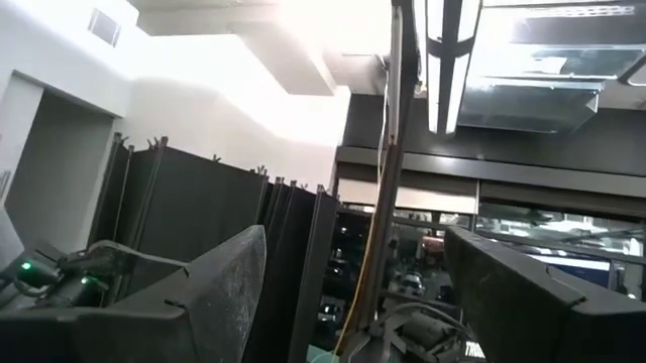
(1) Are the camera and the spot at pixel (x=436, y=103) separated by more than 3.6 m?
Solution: No.
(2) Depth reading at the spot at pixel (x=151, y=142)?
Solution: Around 2.25 m.
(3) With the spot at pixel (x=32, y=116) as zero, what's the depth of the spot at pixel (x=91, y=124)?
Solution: Around 0.54 m.
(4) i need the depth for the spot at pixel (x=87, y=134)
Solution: Around 3.24 m.
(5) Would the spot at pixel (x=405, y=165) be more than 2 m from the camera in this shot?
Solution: Yes.
